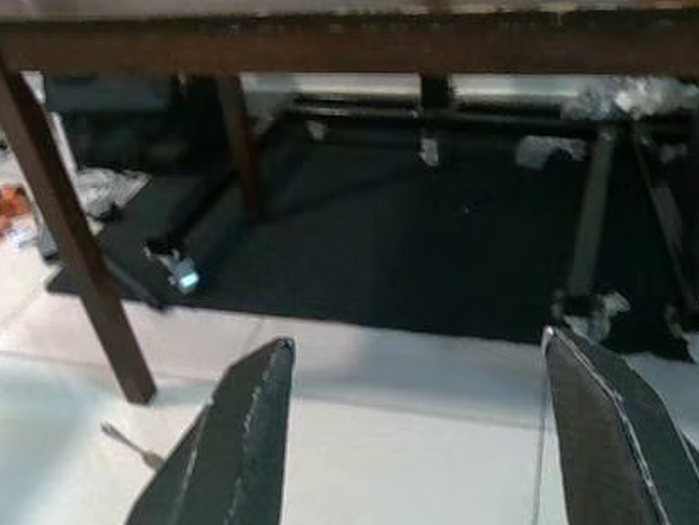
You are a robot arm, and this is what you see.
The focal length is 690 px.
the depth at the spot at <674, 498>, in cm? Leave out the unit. 7.2
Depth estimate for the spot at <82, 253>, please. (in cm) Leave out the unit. 95.3
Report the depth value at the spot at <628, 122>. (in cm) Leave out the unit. 150.6
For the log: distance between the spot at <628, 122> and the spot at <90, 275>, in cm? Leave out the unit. 116.0
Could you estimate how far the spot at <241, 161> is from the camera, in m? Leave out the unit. 1.445
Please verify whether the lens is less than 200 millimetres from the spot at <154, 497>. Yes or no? Yes.
